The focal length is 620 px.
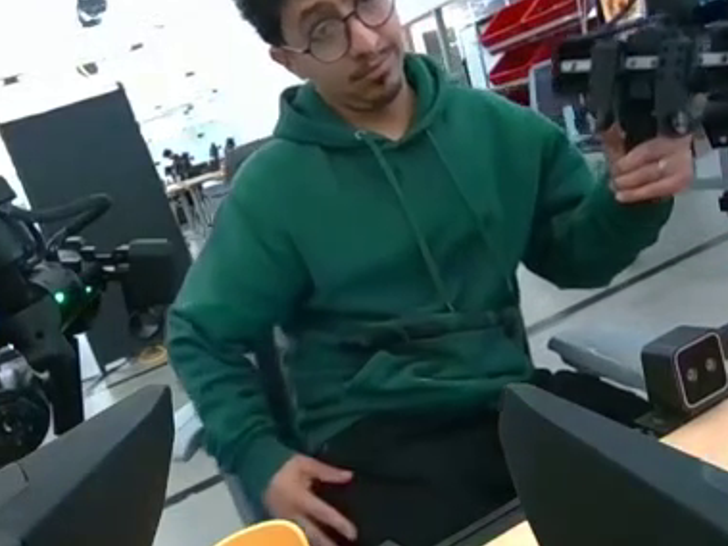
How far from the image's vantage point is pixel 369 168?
0.629 meters

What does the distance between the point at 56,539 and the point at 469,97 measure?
0.656m

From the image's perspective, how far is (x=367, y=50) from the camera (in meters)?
0.586

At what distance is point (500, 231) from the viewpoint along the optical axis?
25.85 inches

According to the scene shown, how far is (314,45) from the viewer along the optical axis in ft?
1.928

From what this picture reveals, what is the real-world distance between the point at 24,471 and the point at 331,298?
22.15 inches

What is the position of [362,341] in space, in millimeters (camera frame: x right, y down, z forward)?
(-4, 70, 634)

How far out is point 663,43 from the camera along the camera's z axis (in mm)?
489

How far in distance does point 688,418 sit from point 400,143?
344mm

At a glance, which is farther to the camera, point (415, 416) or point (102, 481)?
point (415, 416)

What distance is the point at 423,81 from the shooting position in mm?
659

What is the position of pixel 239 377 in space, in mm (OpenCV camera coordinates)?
(-127, 106, 616)

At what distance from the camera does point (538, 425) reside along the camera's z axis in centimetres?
9.5

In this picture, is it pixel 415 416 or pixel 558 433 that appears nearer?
pixel 558 433

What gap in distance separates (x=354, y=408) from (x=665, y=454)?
0.565 m

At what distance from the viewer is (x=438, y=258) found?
635 mm

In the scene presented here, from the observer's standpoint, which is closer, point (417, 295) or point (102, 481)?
point (102, 481)
